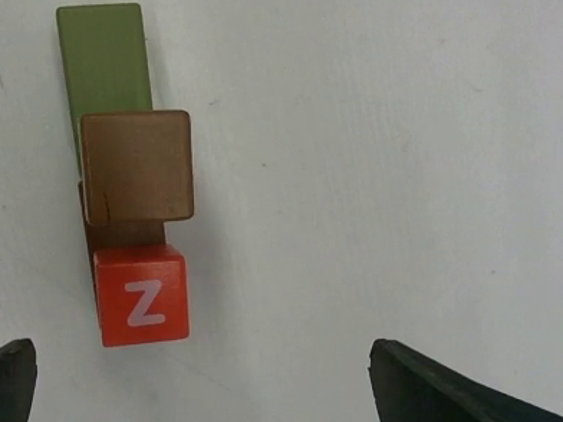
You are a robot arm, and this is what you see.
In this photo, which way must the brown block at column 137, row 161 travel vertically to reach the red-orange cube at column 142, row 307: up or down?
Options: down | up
down
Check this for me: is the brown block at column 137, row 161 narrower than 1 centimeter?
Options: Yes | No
No
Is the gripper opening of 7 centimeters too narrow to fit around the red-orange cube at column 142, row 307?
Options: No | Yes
No
